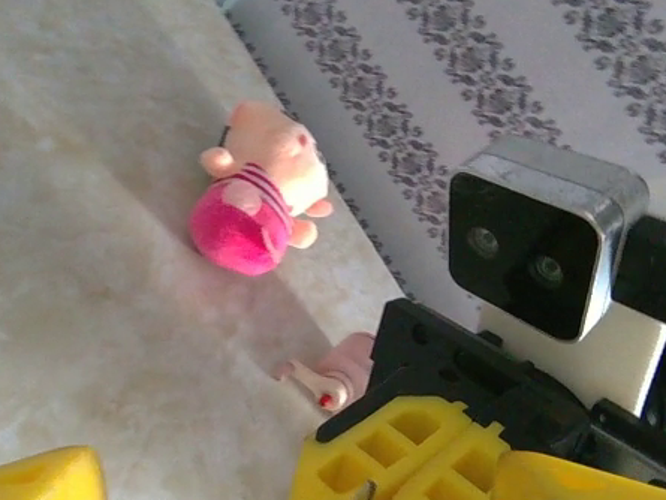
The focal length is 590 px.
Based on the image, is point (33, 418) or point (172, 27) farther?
point (172, 27)

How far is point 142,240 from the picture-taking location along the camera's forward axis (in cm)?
47.4

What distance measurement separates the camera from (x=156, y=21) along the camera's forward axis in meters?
0.639

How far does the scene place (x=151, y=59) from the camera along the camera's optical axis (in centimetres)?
60.2

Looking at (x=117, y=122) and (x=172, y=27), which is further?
(x=172, y=27)

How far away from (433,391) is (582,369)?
4.9 cm

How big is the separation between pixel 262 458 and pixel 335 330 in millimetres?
179

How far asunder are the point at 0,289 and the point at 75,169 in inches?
5.07

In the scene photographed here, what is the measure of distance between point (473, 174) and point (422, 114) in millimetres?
621

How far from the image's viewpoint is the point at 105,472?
358 mm

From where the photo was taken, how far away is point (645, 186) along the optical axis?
14.1 centimetres

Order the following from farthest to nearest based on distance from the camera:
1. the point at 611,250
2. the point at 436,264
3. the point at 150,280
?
1. the point at 436,264
2. the point at 150,280
3. the point at 611,250

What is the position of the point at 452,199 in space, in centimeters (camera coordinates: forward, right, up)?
(16.2, 3.2, 1.3)

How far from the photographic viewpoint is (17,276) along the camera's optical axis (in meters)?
0.378

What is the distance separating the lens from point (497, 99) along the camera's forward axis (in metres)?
0.705

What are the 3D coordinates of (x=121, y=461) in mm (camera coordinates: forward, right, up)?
(370, -137, -138)

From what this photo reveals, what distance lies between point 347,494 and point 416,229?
26.12 inches

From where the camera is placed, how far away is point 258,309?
0.535 meters

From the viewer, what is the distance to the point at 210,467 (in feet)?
1.366

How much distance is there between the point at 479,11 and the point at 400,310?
23.23 inches

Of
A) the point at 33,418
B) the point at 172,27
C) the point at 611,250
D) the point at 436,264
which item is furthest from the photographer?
the point at 436,264

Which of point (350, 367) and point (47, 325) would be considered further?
point (350, 367)

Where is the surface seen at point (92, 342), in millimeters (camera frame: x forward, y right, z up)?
(396, -167, -64)
